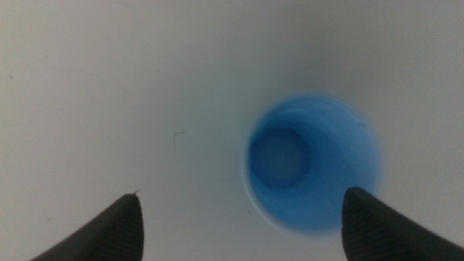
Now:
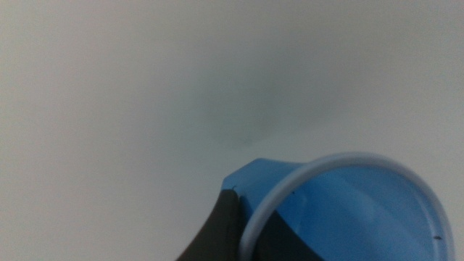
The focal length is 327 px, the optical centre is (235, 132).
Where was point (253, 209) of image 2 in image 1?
on the gripper
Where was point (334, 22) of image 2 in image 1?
out of view
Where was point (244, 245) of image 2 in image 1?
on the gripper
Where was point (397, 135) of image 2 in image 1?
out of view
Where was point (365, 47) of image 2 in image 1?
out of view
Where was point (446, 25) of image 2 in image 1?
out of view
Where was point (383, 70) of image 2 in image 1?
out of view
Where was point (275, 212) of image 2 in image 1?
on the gripper
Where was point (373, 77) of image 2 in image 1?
out of view
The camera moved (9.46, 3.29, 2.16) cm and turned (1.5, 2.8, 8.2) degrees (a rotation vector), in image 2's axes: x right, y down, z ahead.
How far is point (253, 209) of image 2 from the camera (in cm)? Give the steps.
Match in image 1: it moves with the camera, so can't triangulate
Depth by eye ~ 9.8 cm
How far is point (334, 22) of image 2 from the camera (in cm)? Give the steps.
Match in image 1: out of view, so can't triangulate
Depth by eye ~ 22.7 cm
